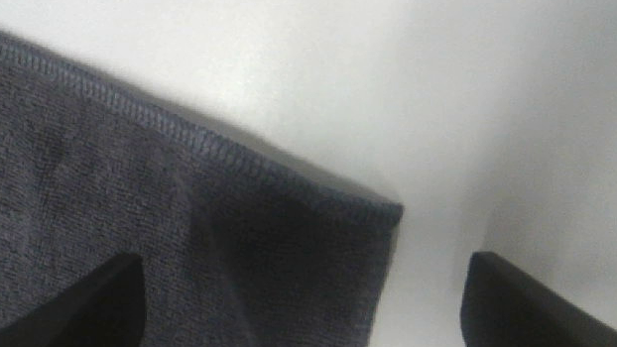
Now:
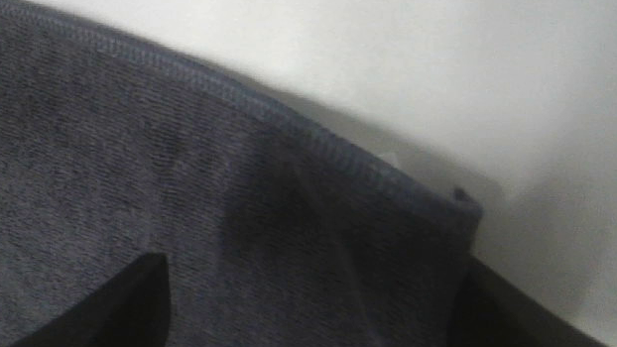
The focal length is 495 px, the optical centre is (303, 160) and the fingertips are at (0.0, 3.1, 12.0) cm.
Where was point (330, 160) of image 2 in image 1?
[215, 159]
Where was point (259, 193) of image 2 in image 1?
[138, 197]
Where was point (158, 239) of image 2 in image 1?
[36, 242]
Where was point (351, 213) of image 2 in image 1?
[231, 208]
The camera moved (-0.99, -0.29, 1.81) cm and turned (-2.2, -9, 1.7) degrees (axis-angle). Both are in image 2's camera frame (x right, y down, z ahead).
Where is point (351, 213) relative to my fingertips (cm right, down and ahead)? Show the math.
Same point in image 1: (231, 208)
Lens distortion: small
With the camera's turn undone = (231, 208) rotated by (2.2, 9, -1.7) degrees = (311, 189)
Disparity in x = 311 - 351 = -40 px
Pixels from centre = 311 - 303 = 8 px
Depth = (focal length * move right - pixels from centre * move ahead) / disparity = (495 * (-0.99) - 8 * 1.81) / (-40) = (-490.05 - 14.48) / (-40) = -504.53 / (-40) = 12.6 cm
Right of the camera = (x - centre x) * depth / focal length = (351 - 303) * 12.6 / 495 = 1.2 cm
Down from the camera = (y - centre y) * depth / focal length = (213 - 160) * 12.6 / 495 = 1.3 cm
Offset = (right, down, depth) - fingertips = (1.2, 1.3, 12.6) - (0.0, 3.1, 12.0) = (1.2, -1.8, 0.6) cm
Between the fingers? maybe
